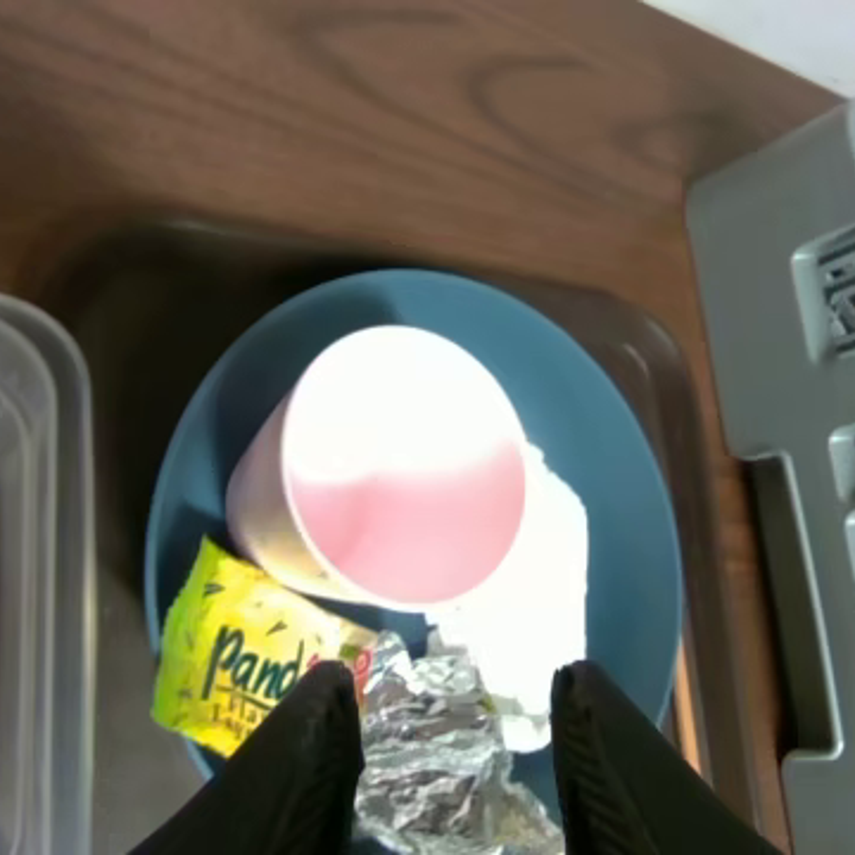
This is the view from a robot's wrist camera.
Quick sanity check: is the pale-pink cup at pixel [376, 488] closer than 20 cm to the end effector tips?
yes
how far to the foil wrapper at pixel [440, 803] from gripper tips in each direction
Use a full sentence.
The fingertips will meet the foil wrapper at pixel [440, 803] after a gripper-frame move of 0.5 cm to the left, 12.7 cm down and 8.4 cm forward.
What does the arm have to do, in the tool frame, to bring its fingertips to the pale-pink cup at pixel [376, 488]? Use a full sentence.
The TCP reaches the pale-pink cup at pixel [376, 488] after a tool-frame translation of 2.1 cm to the left, 3.1 cm down and 10.4 cm forward.
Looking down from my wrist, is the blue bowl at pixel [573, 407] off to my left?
no
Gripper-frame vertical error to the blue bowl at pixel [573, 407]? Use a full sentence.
The up/down move of the end effector in its own frame that lines it up with the blue bowl at pixel [573, 407] is 5.8 cm down.
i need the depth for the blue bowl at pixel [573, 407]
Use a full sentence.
The distance from the camera to the blue bowl at pixel [573, 407] is 31.2 cm.
